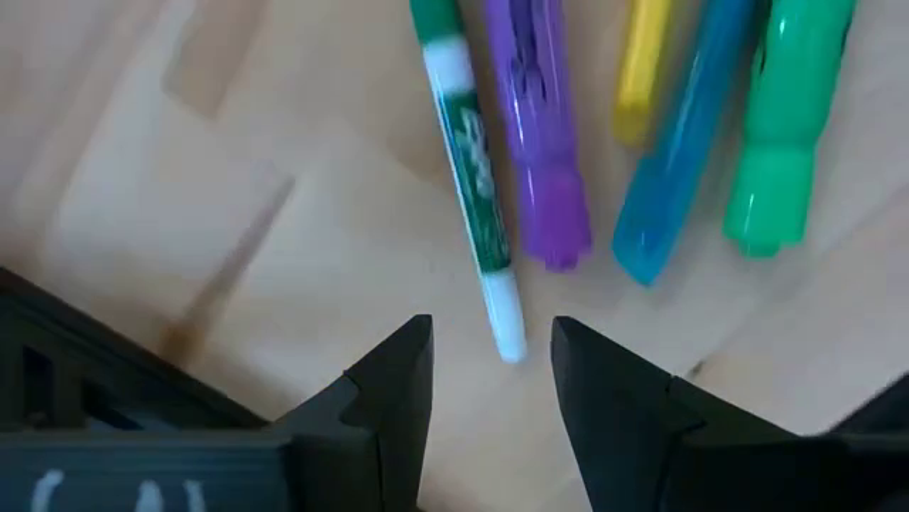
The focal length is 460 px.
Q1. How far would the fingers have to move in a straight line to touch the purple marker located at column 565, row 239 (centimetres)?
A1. 3.5cm

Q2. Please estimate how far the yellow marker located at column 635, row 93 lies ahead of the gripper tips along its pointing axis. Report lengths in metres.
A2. 0.025m

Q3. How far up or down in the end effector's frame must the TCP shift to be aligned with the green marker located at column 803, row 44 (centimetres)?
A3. up by 6.6cm

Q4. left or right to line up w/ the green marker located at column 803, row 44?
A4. right

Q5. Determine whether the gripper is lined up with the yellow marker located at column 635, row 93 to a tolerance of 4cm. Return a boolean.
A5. false

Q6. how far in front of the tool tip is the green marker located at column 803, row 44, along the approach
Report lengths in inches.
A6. 0.5in

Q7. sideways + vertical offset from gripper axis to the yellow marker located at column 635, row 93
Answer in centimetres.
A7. right by 3.4cm; up by 5.6cm

